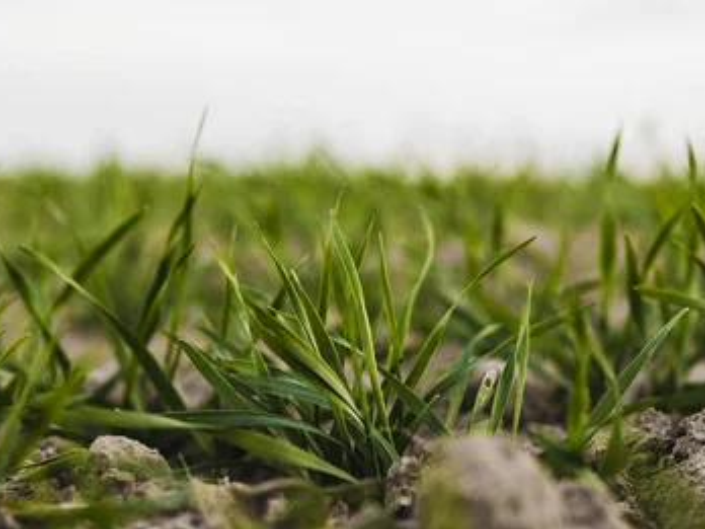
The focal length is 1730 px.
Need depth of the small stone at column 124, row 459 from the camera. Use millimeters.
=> 580 mm
